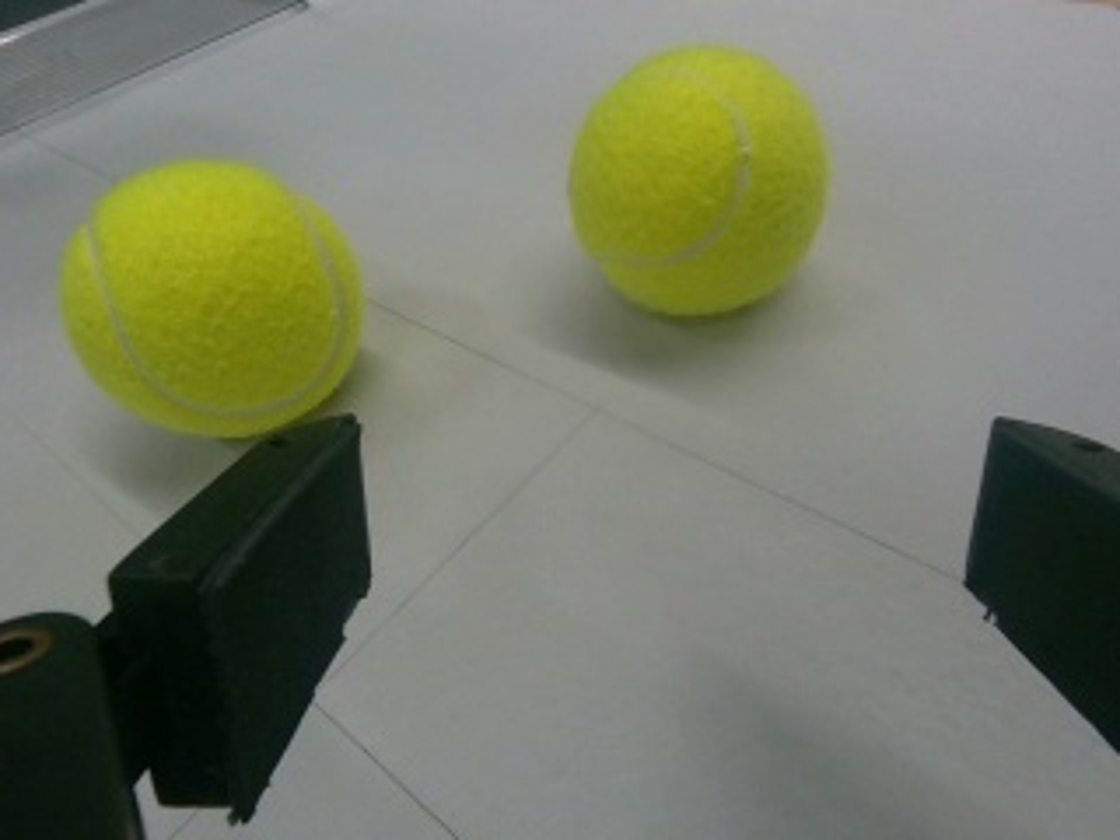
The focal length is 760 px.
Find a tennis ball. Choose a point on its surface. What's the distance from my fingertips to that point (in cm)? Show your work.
Where the fingertips would meet: pixel (657, 463), depth ≈ 11.2 cm
Tennis ball: pixel (208, 292), depth ≈ 16.2 cm
Ahead = object depth - fingertip depth = 16.2 - 11.2 = 5.0 cm
Right of the fingertips ≈ -9.2 cm
Down from the fingertips ≈ -3.4 cm
Straight-line distance = √(ahead² + right² + down²) = √(5.0² + (-9.2)² + (-3.4)²) = 11.0 cm
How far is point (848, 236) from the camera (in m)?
0.232
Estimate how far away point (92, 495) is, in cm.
19.6
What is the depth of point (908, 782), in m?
0.127
